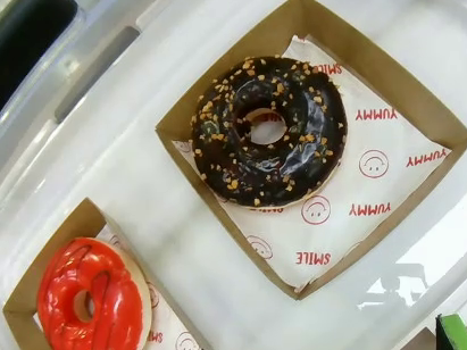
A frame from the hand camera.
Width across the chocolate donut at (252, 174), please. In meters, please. The chocolate donut at (252, 174): about 0.088 meters.
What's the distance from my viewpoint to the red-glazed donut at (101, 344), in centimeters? Depth: 23.5 centimeters.
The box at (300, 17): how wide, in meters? 0.146 meters, roughly.
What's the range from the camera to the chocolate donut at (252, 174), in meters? 0.224 meters.
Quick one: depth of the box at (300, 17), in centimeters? Around 24.5 centimeters.
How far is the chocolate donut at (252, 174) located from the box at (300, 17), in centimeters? 11.0 centimeters
